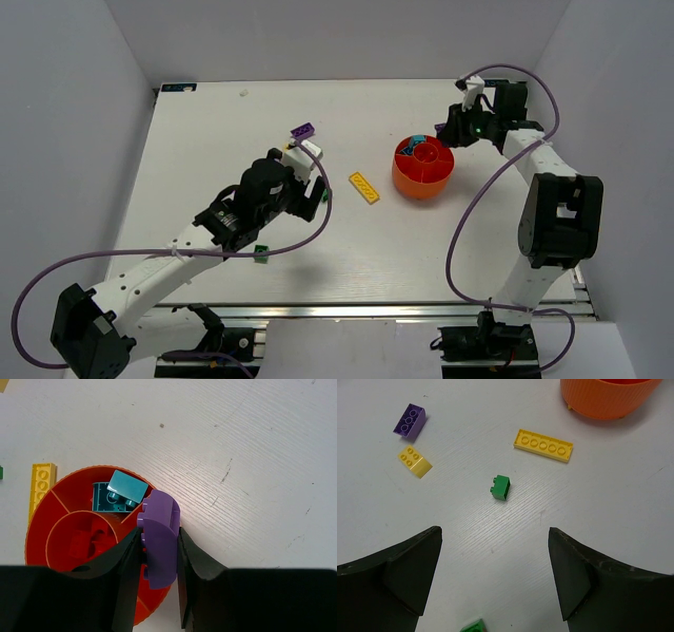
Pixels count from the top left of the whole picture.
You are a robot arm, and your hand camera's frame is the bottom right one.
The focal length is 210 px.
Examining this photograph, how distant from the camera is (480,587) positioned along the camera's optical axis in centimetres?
31.9

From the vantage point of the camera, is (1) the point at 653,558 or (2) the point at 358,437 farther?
(2) the point at 358,437

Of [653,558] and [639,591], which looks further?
[653,558]

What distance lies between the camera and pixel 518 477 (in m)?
0.351

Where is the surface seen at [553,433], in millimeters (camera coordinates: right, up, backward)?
(91, 130, -361)

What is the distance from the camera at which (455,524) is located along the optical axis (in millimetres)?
345

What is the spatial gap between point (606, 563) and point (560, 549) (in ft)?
0.122

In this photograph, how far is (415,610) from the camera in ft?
0.348

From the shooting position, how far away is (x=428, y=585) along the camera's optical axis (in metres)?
0.125

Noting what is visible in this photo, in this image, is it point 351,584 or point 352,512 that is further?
point 352,512

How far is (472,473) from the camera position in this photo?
36.1 cm

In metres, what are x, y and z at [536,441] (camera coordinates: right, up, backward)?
(0.059, 0.114, -0.353)

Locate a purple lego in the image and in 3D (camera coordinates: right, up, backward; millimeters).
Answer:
[409,420], at (-169, 161, -379)

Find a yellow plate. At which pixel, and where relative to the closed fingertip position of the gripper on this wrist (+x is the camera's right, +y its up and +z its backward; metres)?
(543, 445), offset (0.077, 0.122, -0.202)

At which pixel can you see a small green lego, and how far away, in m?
[502, 488], 0.317 m

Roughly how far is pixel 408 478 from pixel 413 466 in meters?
0.030

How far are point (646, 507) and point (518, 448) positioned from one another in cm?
22.5

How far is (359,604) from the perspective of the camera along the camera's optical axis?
0.215 feet

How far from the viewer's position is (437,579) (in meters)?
0.328

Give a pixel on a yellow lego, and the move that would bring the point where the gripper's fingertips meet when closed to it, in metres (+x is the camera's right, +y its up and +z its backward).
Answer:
(416, 461), offset (-0.142, 0.095, -0.206)

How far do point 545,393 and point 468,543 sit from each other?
30.3cm
